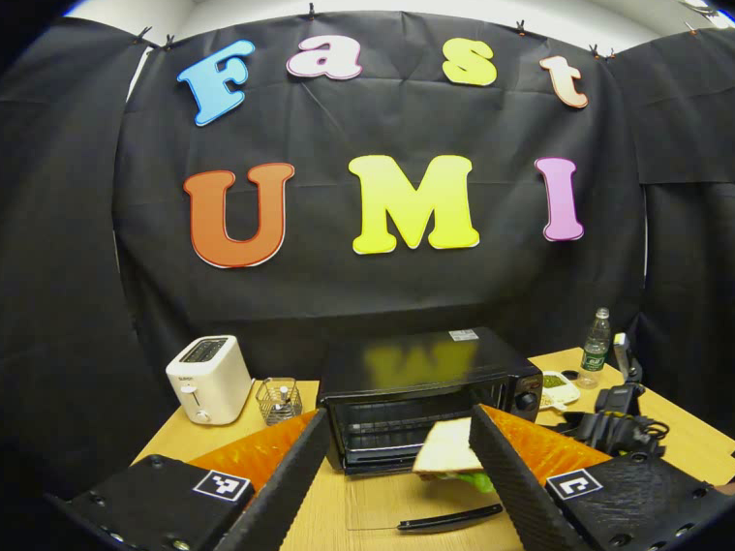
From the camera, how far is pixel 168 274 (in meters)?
0.70

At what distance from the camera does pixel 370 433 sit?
46.1 cm

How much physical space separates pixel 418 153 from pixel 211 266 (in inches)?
24.03

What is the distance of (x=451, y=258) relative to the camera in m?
0.74

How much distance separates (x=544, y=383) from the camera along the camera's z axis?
0.56 metres

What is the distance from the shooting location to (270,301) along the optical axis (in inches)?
28.77

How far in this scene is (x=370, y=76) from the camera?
2.222ft

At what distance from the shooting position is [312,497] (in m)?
0.34

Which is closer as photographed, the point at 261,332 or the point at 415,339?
the point at 415,339

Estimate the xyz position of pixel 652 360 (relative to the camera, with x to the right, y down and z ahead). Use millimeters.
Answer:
(957, 331, 675)

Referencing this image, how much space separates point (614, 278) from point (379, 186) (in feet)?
2.64

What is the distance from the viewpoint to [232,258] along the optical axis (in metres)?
0.71

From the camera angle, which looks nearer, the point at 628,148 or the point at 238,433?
the point at 238,433

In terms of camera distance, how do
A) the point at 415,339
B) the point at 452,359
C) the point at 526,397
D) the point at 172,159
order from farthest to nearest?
the point at 172,159
the point at 415,339
the point at 452,359
the point at 526,397

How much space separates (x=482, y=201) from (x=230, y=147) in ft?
2.19

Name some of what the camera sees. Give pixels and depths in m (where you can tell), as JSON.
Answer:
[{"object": "white toaster", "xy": [208, 389], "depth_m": 0.487}, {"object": "black electric oven", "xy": [421, 387], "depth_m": 0.365}, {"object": "sandwich", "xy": [450, 450]}, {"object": "handle", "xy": [450, 518]}]

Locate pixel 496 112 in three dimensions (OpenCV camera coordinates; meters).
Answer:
(0.345, -0.526, 0.702)

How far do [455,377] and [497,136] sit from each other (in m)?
0.72
